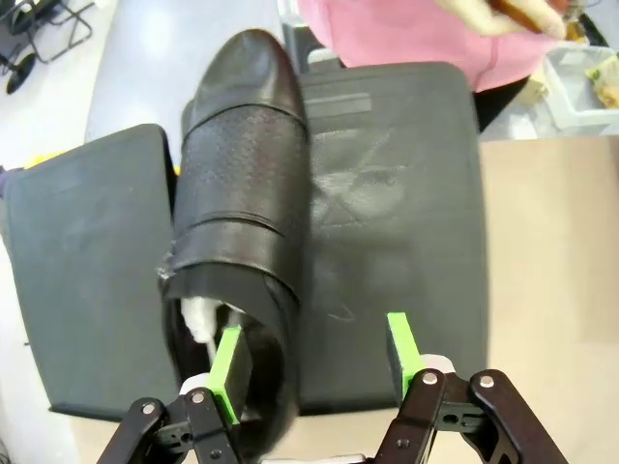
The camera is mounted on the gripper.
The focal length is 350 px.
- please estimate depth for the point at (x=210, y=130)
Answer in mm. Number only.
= 197
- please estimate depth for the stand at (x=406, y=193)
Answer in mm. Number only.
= 230
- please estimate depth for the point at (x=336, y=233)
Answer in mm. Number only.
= 238
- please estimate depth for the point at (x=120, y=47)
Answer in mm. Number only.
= 1606
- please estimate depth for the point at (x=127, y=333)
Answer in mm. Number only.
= 257
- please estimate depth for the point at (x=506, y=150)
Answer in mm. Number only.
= 324
